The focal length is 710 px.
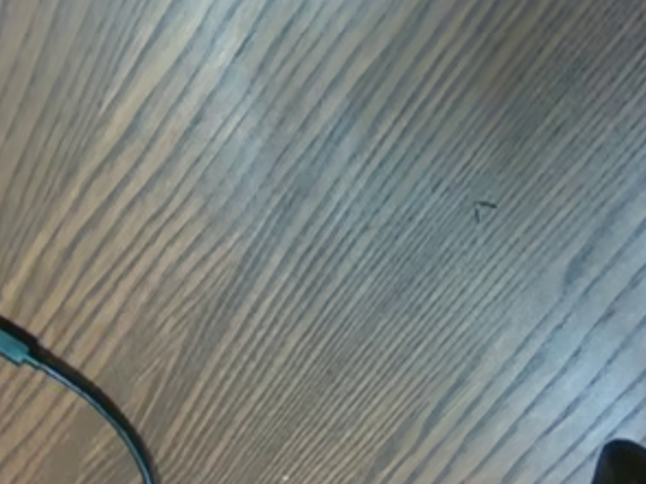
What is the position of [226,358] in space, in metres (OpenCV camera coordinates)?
(-0.040, 0.047, 0.287)

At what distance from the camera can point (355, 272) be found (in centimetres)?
26.7

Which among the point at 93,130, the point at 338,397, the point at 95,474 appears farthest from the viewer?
the point at 95,474

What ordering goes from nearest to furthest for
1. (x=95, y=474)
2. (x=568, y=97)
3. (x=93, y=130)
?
(x=568, y=97) < (x=93, y=130) < (x=95, y=474)

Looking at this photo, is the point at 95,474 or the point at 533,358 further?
the point at 95,474

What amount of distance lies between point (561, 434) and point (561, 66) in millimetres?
138

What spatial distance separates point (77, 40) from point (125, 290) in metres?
0.10

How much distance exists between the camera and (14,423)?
314 millimetres

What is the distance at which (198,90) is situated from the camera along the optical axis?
248 mm

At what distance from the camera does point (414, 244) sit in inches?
10.24

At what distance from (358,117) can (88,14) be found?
0.335ft

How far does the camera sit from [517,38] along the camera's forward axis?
0.23 metres

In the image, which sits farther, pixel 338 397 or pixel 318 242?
pixel 338 397

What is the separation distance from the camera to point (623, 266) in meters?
0.25

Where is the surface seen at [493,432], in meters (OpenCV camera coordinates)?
(0.065, 0.073, 0.285)

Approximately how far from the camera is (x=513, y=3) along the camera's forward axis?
22.7cm

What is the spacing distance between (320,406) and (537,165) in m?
0.12

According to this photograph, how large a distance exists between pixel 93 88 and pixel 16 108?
3.3cm

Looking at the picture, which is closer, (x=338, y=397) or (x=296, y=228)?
(x=296, y=228)

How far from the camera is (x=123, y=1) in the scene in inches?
9.43

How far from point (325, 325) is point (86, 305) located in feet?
0.32

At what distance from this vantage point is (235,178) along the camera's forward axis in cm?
25.9

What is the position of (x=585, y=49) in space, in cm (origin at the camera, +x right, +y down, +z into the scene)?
(8.2, -6.1, 23.0)
